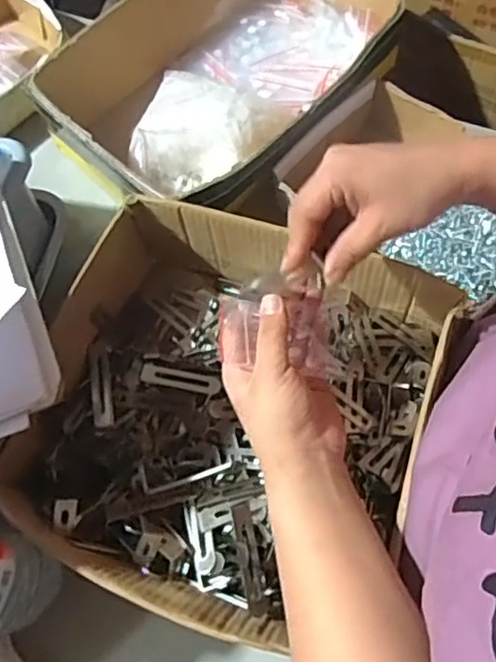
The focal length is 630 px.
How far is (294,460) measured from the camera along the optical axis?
0.404 m

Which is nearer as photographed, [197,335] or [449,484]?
[449,484]

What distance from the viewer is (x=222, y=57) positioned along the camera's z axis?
2.323ft

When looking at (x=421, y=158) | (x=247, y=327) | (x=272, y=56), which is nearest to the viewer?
(x=421, y=158)

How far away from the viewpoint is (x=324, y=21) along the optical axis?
2.293 ft

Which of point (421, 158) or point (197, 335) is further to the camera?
point (197, 335)

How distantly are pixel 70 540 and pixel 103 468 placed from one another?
68mm

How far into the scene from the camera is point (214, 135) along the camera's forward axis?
60.1cm

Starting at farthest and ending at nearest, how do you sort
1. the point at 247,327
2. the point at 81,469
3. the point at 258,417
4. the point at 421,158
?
1. the point at 81,469
2. the point at 247,327
3. the point at 258,417
4. the point at 421,158

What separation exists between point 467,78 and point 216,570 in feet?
1.941

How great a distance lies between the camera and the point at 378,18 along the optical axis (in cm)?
63.1

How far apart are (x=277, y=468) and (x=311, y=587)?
68mm

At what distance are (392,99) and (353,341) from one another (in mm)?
266

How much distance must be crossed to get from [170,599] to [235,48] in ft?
1.888

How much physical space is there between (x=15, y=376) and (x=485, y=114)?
608 mm

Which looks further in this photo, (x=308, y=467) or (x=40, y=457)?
(x=40, y=457)

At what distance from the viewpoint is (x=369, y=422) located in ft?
1.724

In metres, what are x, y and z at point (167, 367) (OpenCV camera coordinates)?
(-0.069, 0.030, 0.568)

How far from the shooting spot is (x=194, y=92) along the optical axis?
2.081 ft

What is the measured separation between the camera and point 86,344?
0.563 metres

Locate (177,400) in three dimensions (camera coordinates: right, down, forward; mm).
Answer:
(-59, 56, 558)

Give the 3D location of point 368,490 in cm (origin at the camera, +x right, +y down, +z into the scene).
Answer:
(9.2, 11.8, 48.7)

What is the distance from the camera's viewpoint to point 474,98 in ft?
2.363
